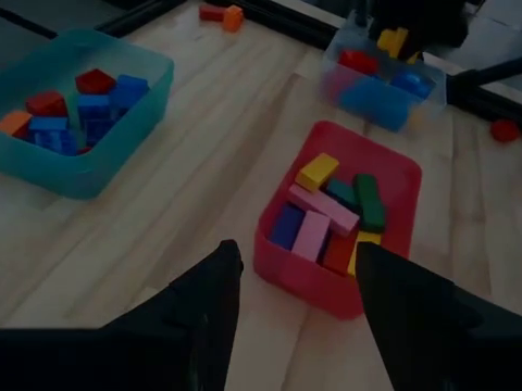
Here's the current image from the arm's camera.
<question>Is the red block at (95, 82)'s center x pixel coordinate greater than the yellow block at (317, 172)'s?
1. no
2. yes</question>
<answer>1</answer>
<question>Asked which side of the yellow block at (317, 172) the red block at (95, 82) is on, which answer would be the truth, left or right?
1. left
2. right</question>
<answer>1</answer>
<question>Zoomed in at the top of this image and scrolling down, which of the red block at (95, 82) or the yellow block at (317, 172) comes into view first?
1. the yellow block
2. the red block</question>
<answer>2</answer>
